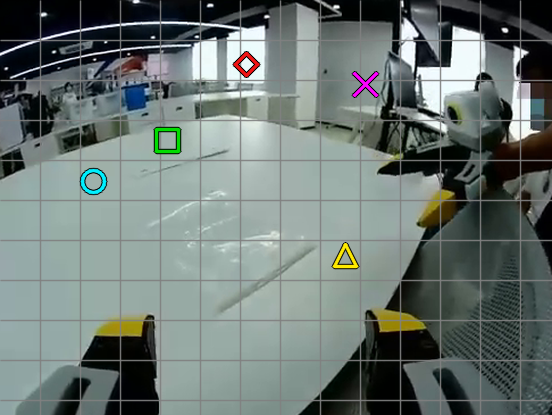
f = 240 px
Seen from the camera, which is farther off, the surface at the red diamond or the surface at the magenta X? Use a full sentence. Comparing the surface at the red diamond with the surface at the magenta X, the object at greater depth is the surface at the red diamond.
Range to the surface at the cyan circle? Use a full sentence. The z-distance from the camera to the surface at the cyan circle is 0.513 m.
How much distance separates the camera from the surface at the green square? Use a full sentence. Measured from the camera, the surface at the green square is 0.857 m away.
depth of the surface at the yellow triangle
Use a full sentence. The camera sees the surface at the yellow triangle at a depth of 0.336 m.
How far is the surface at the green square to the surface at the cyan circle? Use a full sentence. Between the surface at the green square and the surface at the cyan circle, the distance is 0.401 m.
